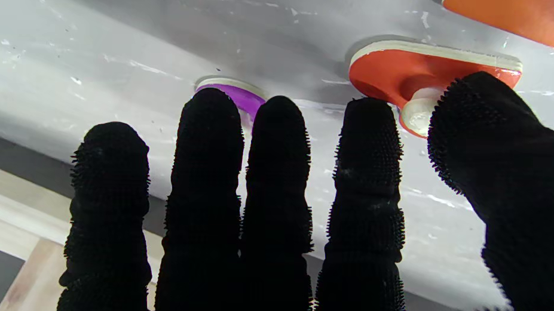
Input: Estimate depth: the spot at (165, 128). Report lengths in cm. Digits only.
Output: 20.9
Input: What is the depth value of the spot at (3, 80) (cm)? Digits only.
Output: 22.3
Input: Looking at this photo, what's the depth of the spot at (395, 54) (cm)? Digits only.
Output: 8.9
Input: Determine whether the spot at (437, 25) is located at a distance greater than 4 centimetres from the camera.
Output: Yes
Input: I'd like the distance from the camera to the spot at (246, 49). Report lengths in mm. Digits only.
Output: 109
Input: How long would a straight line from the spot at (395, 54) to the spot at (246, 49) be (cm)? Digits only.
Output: 4.8
